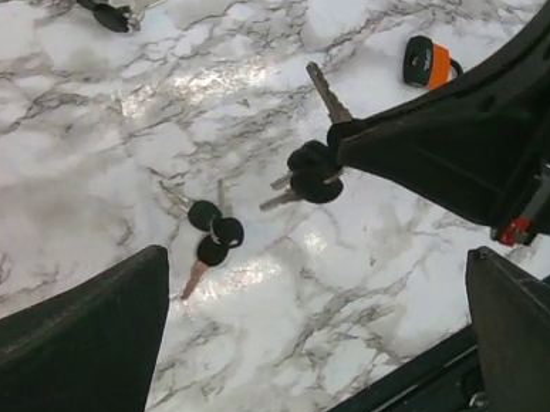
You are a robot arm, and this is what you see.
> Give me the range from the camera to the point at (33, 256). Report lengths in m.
0.391 m.
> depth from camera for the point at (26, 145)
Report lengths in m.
It's roughly 0.386 m from the lens.
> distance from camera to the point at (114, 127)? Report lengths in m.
It's about 0.409 m away.
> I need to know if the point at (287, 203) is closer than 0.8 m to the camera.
Yes.
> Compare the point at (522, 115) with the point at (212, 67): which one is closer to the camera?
The point at (522, 115) is the nearer one.
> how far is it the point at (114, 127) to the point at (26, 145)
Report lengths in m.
Approximately 0.057 m.
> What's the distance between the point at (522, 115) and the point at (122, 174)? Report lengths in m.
I get 0.289 m.
